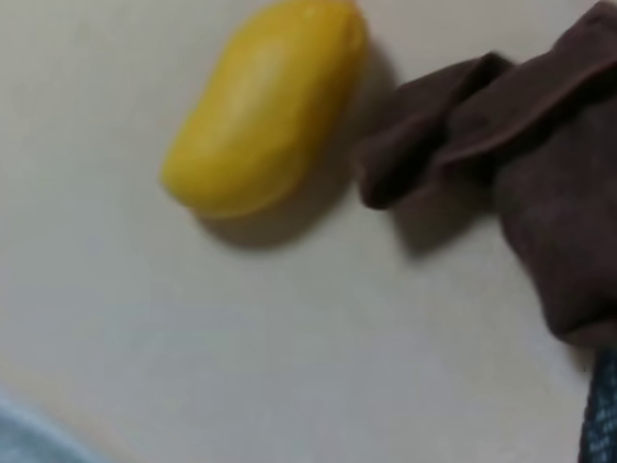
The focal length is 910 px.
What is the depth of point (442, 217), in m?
0.417
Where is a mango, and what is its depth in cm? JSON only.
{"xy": [265, 102], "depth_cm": 39.3}
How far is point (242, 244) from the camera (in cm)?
43.4
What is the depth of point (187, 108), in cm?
45.7
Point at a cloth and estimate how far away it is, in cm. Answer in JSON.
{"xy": [569, 181], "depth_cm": 36.0}
